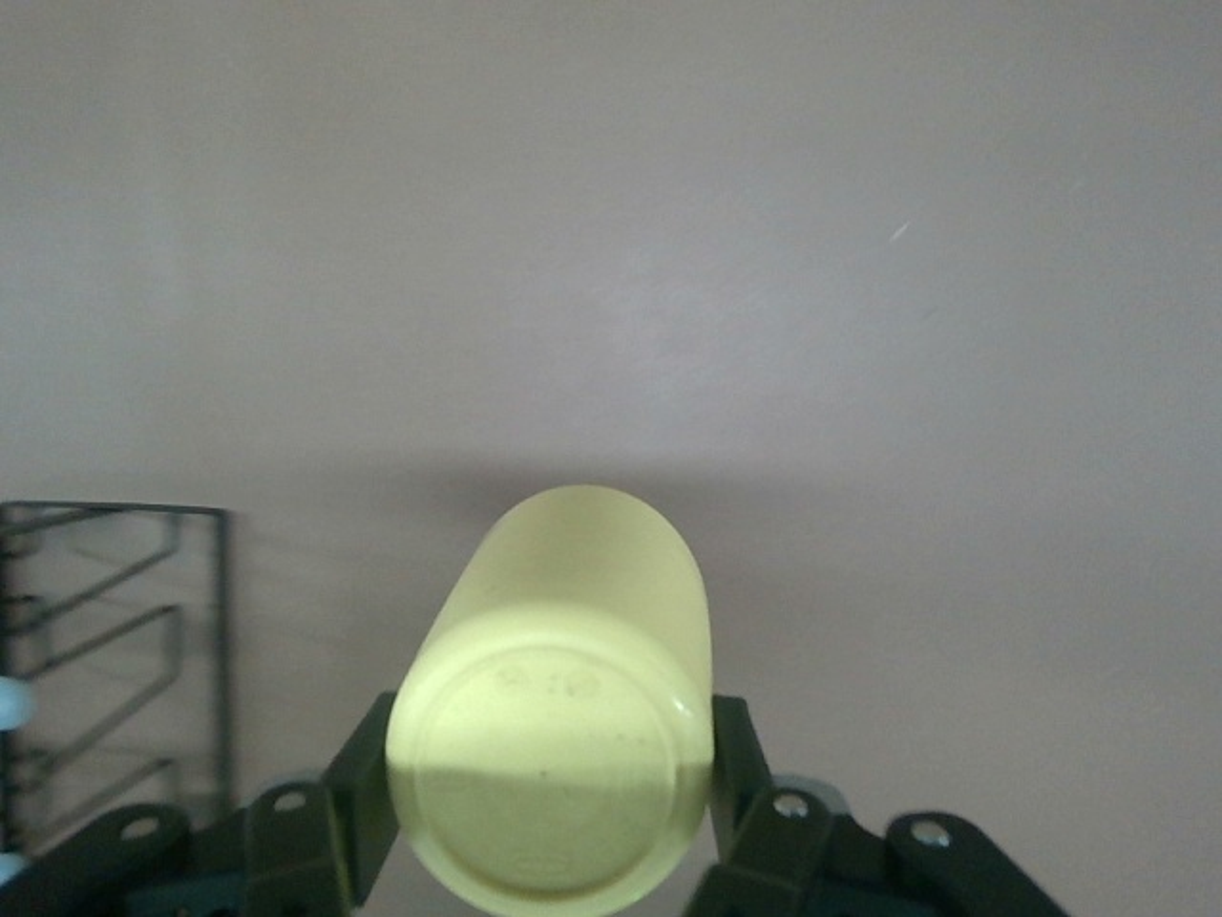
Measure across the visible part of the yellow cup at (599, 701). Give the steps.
Actual size: about 5.1 cm
Opposite edges: (398, 701), (709, 701)
Size in pixels = 709 - 398 = 311 px
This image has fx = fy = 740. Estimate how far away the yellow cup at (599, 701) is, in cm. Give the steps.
Distance = focal length * actual size / size in pixels = 740 * 5.1 / 311 = 12.1 cm
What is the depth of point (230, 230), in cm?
38.9
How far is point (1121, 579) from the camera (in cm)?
38.8
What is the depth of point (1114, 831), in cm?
40.0
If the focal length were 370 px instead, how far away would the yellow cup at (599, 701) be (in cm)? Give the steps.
Distance = focal length * actual size / size in pixels = 370 * 5.1 / 311 = 6.1 cm
